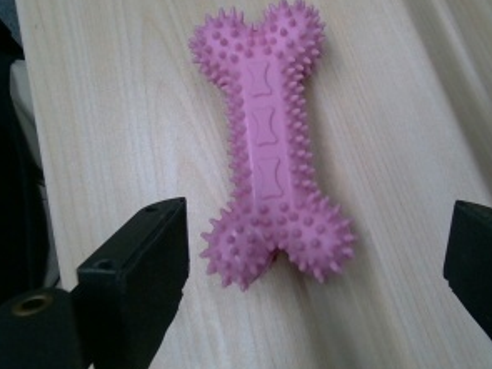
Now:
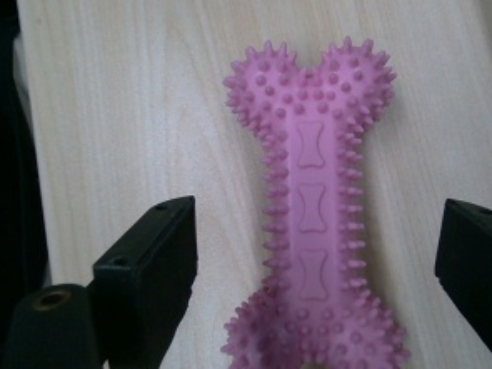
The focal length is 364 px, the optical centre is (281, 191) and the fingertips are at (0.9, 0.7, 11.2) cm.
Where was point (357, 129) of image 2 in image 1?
[298, 66]
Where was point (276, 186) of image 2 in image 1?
[235, 115]
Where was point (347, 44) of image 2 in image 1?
[283, 2]
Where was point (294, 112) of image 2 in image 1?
[244, 56]
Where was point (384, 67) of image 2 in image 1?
[315, 18]
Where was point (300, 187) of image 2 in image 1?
[254, 111]
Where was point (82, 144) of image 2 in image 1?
[77, 128]
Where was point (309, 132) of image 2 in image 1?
[257, 69]
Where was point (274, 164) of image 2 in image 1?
[232, 99]
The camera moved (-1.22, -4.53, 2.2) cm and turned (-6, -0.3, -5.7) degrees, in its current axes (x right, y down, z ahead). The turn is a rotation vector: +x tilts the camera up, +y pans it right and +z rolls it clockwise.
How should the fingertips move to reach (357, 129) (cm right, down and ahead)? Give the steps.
Same point in image 1: (298, 66)
Lens distortion: small
Without the rotation = (298, 66) rotated by (6, 0.3, 5.7) degrees = (315, 24)
Parallax in y = 24 − 129 = -105 px
Pixels from centre = 24 − 191 = -167 px
Depth = (focal length × move down − pixels from centre × move ahead) ÷ parallax = (364 × (-4.53) − (-167) × 2.2) ÷ (-105) = (-1648.92 − (-367.4)) ÷ (-105) = -1281.52 ÷ (-105) = 12.2 cm
Right of the camera = (x − centre x) × depth ÷ focal length = (357 − 281) × 12.2 ÷ 364 = 2.5 cm
Down from the camera = (y − centre y) × depth ÷ focal length = (129 − 191) × 12.2 ÷ 364 = -2.1 cm
Offset = (right, down, depth) − fingertips = (2.5, -2.1, 12.2) − (0.9, 0.7, 11.2) = (1.6, -2.8, 1.0) cm
Between the fingers? no
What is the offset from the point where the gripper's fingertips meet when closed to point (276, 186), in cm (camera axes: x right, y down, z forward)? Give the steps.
Same point in image 1: (235, 115)
Lens distortion: small
Without the rotation = (235, 115) rotated by (6, 0.3, 5.7) degrees = (246, 70)
Parallax in y = 70 − 186 = -116 px
Pixels from centre = 70 − 191 = -121 px
Depth = (focal length × move down − pixels from centre × move ahead) ÷ parallax = (364 × (-4.53) − (-121) × 2.2) ÷ (-116) = (-1648.92 − (-266.2)) ÷ (-116) = -1382.72 ÷ (-116) = 11.9 cm
Right of the camera = (x − centre x) × depth ÷ focal length = (276 − 281) × 11.9 ÷ 364 = -0.2 cm
Down from the camera = (y − centre y) × depth ÷ focal length = (186 − 191) × 11.9 ÷ 364 = -0.2 cm
Offset = (right, down, depth) − fingertips = (-0.2, -0.2, 11.9) − (0.9, 0.7, 11.2) = (-1.1, -0.9, 0.7) cm
Between the fingers? maybe
